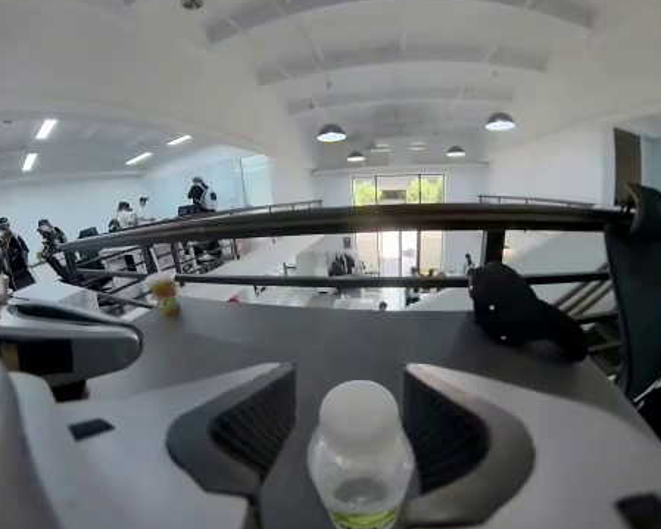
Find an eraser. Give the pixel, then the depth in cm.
not in frame
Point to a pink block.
not in the image
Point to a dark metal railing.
(362, 224)
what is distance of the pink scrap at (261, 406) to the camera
pink scrap not found
